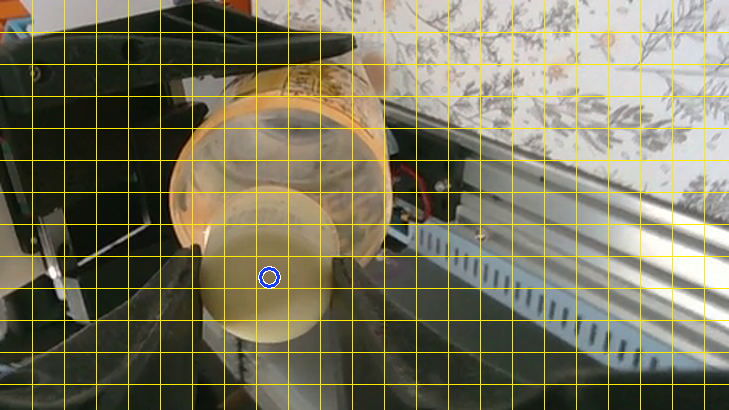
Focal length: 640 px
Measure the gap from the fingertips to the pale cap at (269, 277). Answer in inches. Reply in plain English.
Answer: The gap is 0.6 in.
